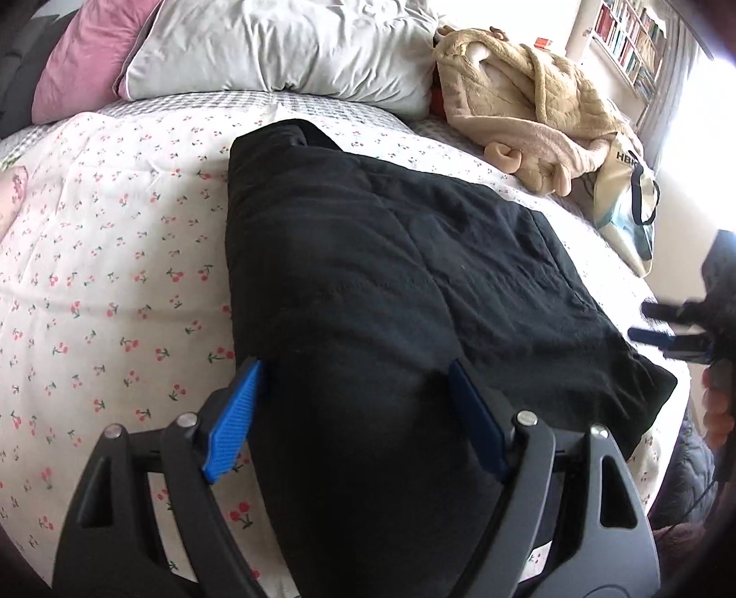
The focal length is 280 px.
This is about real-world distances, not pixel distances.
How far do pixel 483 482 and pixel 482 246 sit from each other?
16.1cm

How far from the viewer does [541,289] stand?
0.185 metres

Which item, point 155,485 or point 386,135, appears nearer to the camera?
point 155,485

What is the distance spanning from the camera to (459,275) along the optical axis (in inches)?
6.46

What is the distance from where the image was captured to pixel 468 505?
74 millimetres

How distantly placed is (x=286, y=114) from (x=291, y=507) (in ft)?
1.425

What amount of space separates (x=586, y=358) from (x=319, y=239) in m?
0.195

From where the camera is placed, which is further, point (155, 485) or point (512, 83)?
point (512, 83)

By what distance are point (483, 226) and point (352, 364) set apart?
166mm

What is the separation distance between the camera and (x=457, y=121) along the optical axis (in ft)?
1.680

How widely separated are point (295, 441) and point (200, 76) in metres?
0.680

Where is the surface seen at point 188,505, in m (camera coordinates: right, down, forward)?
(-0.037, 0.046, 0.040)

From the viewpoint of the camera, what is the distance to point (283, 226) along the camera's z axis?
0.151m

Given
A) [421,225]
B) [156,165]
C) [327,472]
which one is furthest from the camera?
[156,165]

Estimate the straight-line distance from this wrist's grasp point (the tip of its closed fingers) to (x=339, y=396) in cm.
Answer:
3.4

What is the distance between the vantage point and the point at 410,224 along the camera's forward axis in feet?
0.588

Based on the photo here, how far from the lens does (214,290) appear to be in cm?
18.1

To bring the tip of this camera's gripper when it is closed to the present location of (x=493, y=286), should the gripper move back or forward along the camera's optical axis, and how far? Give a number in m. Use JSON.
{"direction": "forward", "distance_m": 0.040}

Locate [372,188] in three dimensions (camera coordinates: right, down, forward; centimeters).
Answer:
(1.0, -7.9, 20.1)

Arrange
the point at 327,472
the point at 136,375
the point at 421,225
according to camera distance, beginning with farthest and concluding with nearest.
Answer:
the point at 421,225
the point at 136,375
the point at 327,472

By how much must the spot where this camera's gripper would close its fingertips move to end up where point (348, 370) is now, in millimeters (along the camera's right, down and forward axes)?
(-4, -6, -27)

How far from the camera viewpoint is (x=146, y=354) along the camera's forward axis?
137 millimetres

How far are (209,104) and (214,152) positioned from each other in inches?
7.57

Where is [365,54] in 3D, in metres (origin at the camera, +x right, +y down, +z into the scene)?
(0.014, -0.530, 0.457)

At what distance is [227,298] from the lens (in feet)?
0.595

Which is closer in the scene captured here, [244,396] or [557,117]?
[244,396]

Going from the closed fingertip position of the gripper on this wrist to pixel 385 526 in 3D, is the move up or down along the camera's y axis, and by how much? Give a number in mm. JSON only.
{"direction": "down", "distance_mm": 39}
